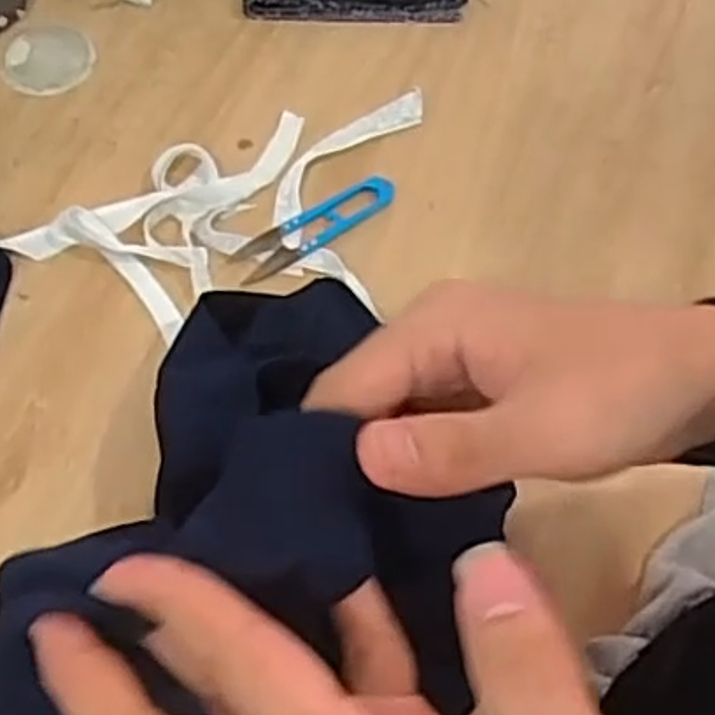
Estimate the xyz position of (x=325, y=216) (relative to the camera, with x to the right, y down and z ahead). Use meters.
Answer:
(-0.022, -0.092, 0.633)

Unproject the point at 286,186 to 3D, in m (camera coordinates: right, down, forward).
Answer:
(-0.048, -0.115, 0.648)

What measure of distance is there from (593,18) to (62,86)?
407 millimetres

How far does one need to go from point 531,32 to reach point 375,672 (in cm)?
56.7

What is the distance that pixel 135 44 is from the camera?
2.269ft

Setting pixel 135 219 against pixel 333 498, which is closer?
pixel 333 498

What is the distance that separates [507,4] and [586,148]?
0.140 meters

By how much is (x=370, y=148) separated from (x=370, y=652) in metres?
0.431

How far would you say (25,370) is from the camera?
1.881 feet

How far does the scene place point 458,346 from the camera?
328 mm

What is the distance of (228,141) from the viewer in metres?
0.661

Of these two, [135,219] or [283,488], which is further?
[135,219]

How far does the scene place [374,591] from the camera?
301 millimetres

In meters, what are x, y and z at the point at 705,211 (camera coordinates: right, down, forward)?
(0.235, -0.100, 0.672)

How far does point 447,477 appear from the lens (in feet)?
0.966

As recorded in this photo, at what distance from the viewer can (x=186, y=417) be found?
0.513 metres

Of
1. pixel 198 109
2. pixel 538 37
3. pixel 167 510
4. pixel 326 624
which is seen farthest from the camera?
pixel 538 37

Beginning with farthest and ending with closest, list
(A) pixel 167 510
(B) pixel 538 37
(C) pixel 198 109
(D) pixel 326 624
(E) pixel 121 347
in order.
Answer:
(B) pixel 538 37, (C) pixel 198 109, (E) pixel 121 347, (A) pixel 167 510, (D) pixel 326 624

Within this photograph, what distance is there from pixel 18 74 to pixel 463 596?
0.562 meters

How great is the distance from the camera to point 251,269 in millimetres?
615

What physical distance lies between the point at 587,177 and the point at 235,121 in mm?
248

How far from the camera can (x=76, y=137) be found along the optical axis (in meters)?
0.651

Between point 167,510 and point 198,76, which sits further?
point 198,76
